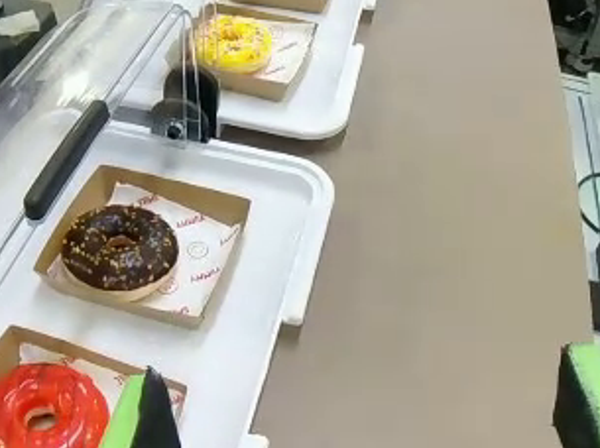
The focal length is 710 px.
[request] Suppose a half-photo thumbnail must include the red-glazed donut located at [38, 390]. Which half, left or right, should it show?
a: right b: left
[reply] b
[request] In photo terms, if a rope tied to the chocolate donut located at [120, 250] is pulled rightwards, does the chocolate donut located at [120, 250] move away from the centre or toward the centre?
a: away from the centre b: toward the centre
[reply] b
